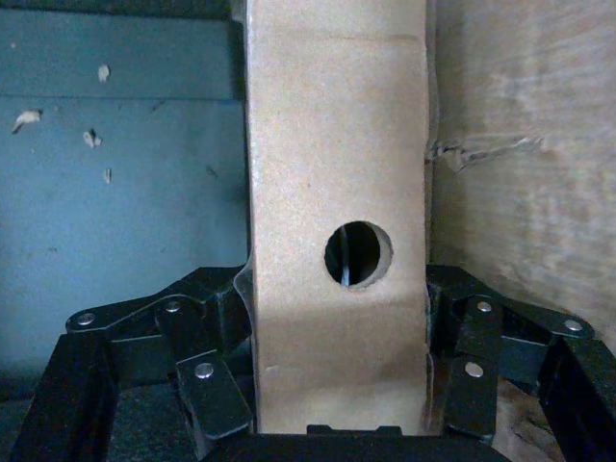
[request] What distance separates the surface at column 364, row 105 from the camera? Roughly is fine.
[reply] 0.11 metres
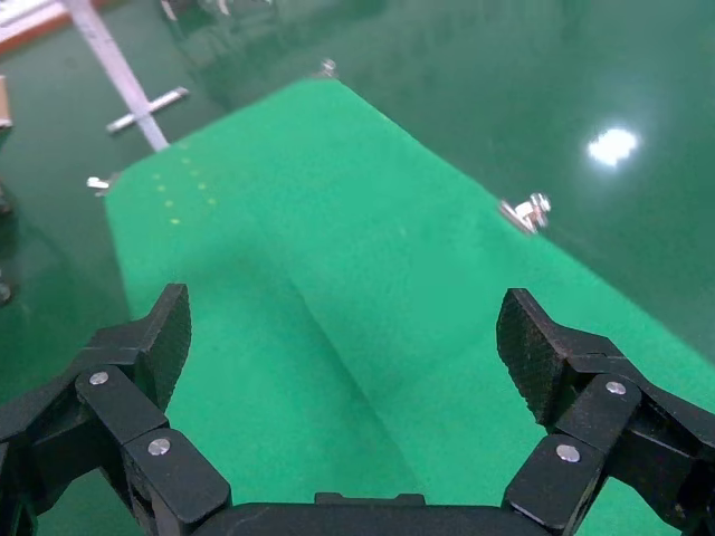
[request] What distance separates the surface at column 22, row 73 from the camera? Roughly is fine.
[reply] 3.94 metres
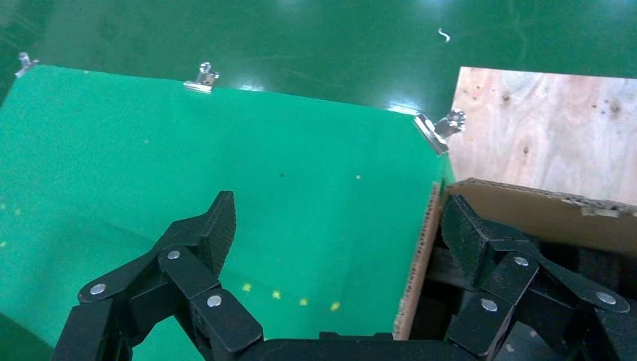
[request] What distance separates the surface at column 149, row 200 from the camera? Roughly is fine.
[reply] 0.70 metres
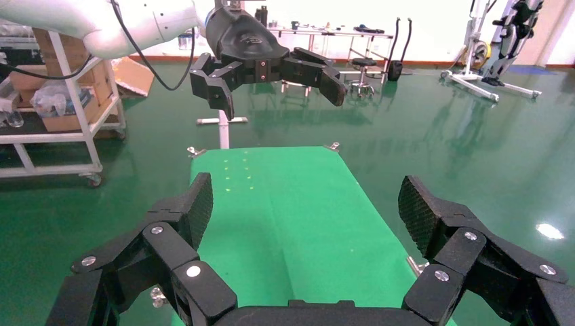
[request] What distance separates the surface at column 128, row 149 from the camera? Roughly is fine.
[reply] 2.59 metres
